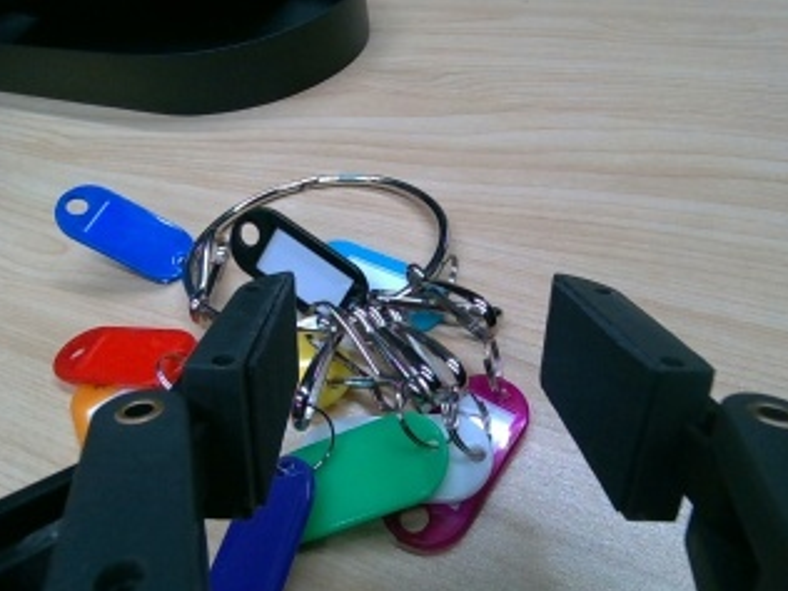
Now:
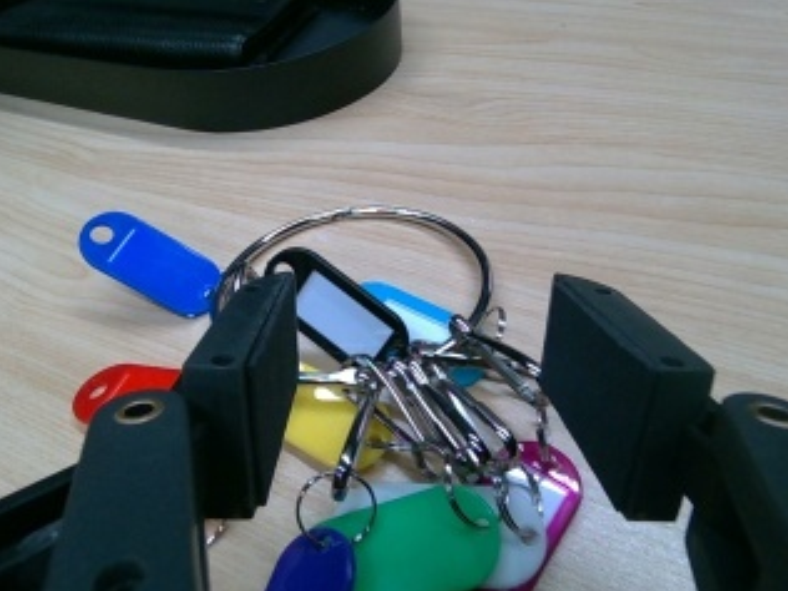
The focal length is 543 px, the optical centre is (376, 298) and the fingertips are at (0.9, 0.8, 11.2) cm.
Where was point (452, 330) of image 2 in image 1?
[409, 278]
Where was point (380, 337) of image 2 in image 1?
[342, 289]
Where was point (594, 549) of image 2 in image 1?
[539, 467]
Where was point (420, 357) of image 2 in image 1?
[378, 303]
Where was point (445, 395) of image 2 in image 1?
[402, 336]
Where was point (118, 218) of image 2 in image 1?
[92, 191]
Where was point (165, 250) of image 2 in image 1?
[139, 221]
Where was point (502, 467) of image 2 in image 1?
[451, 394]
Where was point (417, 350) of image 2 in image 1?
[375, 296]
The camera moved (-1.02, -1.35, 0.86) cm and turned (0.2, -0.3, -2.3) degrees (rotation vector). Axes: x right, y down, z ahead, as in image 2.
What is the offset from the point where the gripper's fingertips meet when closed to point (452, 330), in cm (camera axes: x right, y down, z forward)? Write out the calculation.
In image 1: (409, 278)
Lens distortion: small
With the camera's turn undone = (409, 278) rotated by (-0.2, 0.3, 2.3) degrees = (413, 281)
Disparity in y = 281 − 330 = -49 px
Pixels from centre = 281 − 298 = -17 px
Depth = (focal length × move down − pixels from centre × move ahead) / disparity = (543 × (-1.35) − (-17) × 0.86) / (-49) = (-733.05 − (-14.62)) / (-49) = -718.43 / (-49) = 14.7 cm
Right of the camera = (x − centre x) × depth / focal length = (452 − 376) × 14.7 / 543 = 2.1 cm
Down from the camera = (y − centre y) × depth / focal length = (330 − 298) × 14.7 / 543 = 0.9 cm
Offset = (right, down, depth) − fingertips = (2.1, 0.9, 14.7) − (0.9, 0.8, 11.2) = (1.2, 0.1, 3.5) cm
Between the fingers? no
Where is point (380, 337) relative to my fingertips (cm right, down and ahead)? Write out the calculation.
In image 1: (342, 289)
Lens distortion: small
With the camera's turn undone = (342, 289) rotated by (-0.2, 0.3, 2.3) degrees = (345, 290)
Disparity in y = 290 − 337 = -47 px
Pixels from centre = 290 − 298 = -8 px
Depth = (focal length × move down − pixels from centre × move ahead) / disparity = (543 × (-1.35) − (-8) × 0.86) / (-47) = (-733.05 − (-6.88)) / (-47) = -726.17 / (-47) = 15.5 cm
Right of the camera = (x − centre x) × depth / focal length = (380 − 376) × 15.5 / 543 = 0.1 cm
Down from the camera = (y − centre y) × depth / focal length = (337 − 298) × 15.5 / 543 = 1.1 cm
Offset = (right, down, depth) − fingertips = (0.1, 1.1, 15.5) − (0.9, 0.8, 11.2) = (-0.8, 0.3, 4.3) cm
Between the fingers? no
